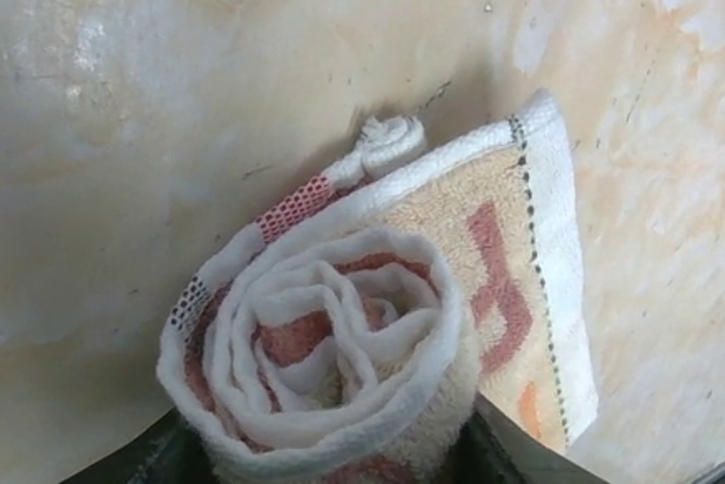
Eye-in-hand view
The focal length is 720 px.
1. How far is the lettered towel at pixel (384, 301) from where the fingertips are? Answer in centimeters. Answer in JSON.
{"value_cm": 3.2}
